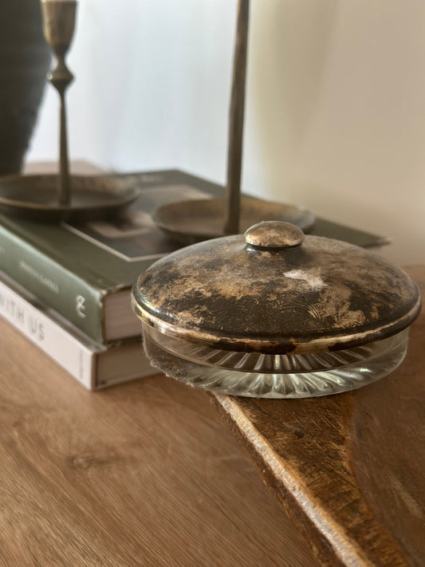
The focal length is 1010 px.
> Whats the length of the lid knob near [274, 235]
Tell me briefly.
Best guess, 30 mm.
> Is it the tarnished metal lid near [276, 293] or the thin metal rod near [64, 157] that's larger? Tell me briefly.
Probably the tarnished metal lid.
